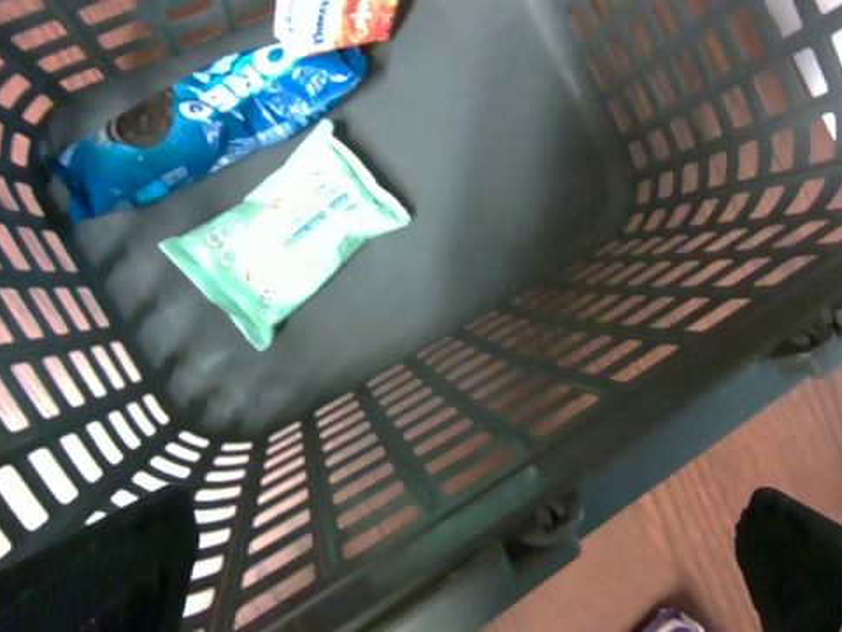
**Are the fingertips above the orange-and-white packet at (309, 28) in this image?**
no

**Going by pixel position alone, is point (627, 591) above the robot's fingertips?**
no

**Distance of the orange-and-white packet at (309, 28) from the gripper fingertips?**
0.311m

